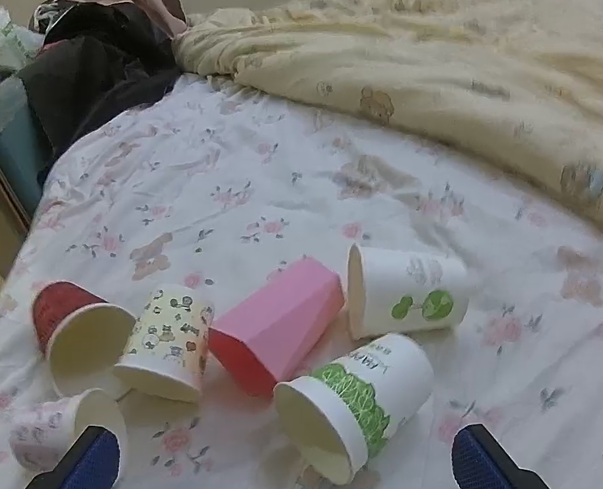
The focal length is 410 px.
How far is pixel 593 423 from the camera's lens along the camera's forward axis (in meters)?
0.202

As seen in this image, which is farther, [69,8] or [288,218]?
[69,8]

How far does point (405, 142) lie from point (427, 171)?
7.3 cm

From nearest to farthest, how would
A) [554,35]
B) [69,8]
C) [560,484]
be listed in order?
[560,484] < [554,35] < [69,8]

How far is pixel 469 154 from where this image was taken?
45.1 cm

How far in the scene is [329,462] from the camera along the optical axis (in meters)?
0.226

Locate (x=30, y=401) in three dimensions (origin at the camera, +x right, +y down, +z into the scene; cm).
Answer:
(-25.1, 13.4, 29.3)

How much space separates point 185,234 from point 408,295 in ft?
0.887

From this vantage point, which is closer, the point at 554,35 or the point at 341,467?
the point at 341,467

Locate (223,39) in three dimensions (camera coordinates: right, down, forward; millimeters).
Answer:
(-168, -474, 834)

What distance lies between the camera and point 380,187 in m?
0.451

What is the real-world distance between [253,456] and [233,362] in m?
0.067

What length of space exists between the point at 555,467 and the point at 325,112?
1.800ft

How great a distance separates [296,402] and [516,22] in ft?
2.919

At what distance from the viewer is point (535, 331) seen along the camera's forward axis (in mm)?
272

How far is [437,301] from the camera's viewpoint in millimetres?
274

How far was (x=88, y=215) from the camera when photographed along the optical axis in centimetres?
50.7

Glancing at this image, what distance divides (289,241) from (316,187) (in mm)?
94

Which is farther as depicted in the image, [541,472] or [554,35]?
[554,35]

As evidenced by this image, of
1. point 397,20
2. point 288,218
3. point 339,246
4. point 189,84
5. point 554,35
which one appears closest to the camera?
point 339,246

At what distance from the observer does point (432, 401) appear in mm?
255

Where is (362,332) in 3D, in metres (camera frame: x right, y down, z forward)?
(0.043, 0.061, 0.278)

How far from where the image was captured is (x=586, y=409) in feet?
0.696
